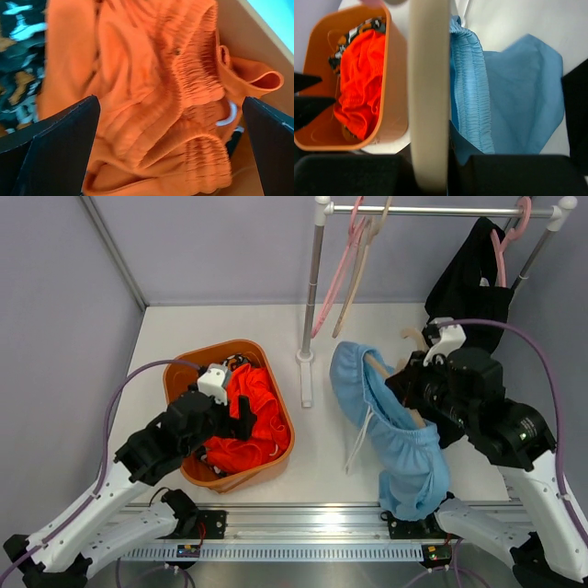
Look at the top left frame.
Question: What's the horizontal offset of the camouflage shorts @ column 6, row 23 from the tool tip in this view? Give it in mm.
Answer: The side offset from the fingertips to the camouflage shorts @ column 6, row 23 works out to 132 millimeters to the left.

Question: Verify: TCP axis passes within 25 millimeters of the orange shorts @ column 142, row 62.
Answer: No.

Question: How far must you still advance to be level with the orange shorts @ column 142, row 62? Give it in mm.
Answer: The approach depth from the fingertips to the orange shorts @ column 142, row 62 is about 73 millimeters.

